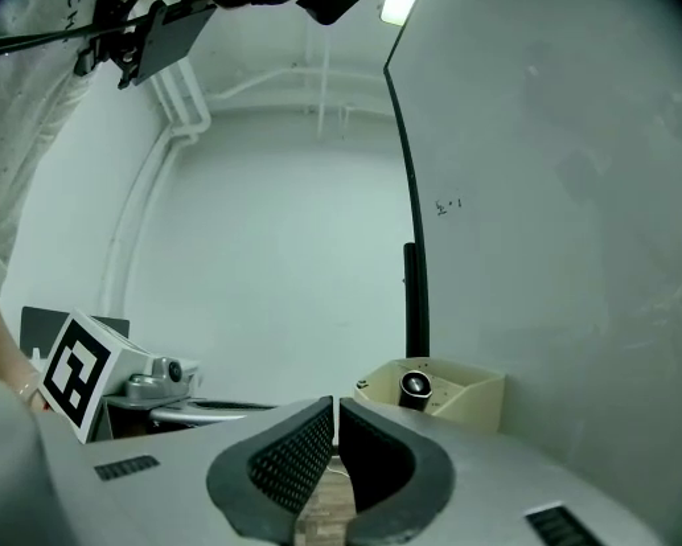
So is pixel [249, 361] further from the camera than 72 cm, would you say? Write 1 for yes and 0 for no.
1
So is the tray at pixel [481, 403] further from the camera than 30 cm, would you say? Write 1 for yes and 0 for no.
0
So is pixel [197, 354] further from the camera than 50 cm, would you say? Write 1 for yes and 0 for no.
1
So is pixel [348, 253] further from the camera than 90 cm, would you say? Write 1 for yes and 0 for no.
1
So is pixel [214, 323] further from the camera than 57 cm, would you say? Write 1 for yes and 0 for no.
1
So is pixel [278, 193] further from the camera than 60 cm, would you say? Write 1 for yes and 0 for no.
1
